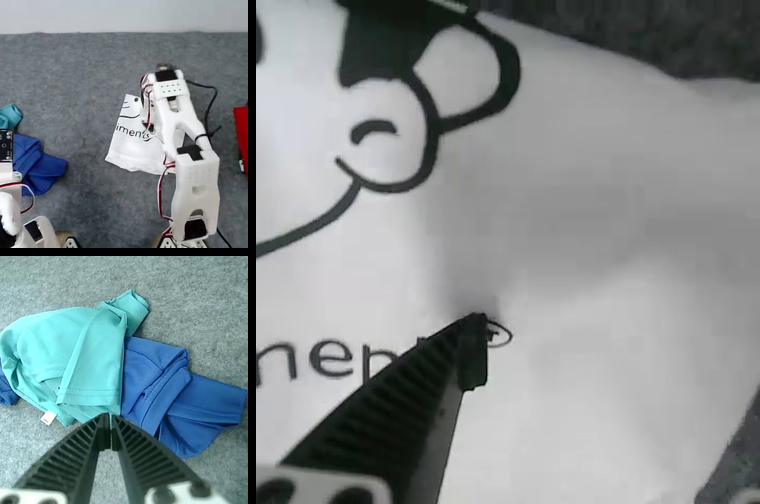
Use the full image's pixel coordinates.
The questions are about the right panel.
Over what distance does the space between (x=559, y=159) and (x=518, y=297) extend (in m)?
0.047

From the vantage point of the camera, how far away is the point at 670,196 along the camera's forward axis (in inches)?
5.25

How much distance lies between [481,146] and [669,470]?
14.9 centimetres

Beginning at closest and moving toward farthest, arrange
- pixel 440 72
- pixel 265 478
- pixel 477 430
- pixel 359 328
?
pixel 265 478
pixel 440 72
pixel 359 328
pixel 477 430

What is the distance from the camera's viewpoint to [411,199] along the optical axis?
0.425 feet

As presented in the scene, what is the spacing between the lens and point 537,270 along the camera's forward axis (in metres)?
0.146

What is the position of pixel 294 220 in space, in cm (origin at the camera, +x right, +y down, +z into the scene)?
(-5.9, -0.9, 13.3)

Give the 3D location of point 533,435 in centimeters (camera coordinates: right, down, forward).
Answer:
(1.0, 7.0, 18.0)

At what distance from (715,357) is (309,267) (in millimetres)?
133

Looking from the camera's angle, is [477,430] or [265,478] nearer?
[265,478]

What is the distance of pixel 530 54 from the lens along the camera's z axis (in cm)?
11.8

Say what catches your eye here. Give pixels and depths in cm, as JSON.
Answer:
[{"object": "white shirt", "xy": [615, 210], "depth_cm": 13.6}]

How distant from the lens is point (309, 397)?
16.9cm

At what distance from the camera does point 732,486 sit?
0.192 metres

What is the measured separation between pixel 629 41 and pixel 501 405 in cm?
12.6

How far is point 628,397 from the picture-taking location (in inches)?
6.67

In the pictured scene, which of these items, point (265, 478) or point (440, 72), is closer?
point (265, 478)

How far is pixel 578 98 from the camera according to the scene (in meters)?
0.122
